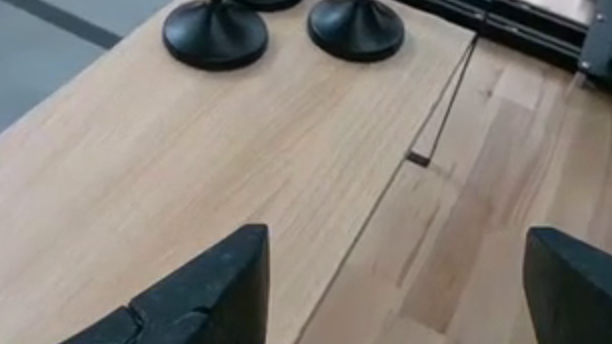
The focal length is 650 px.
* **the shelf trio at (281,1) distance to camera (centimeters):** 47
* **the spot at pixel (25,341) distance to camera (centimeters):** 29
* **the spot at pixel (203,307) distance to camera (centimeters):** 8
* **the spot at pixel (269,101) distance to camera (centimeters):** 41
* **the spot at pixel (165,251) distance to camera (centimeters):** 33
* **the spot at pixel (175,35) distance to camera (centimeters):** 43
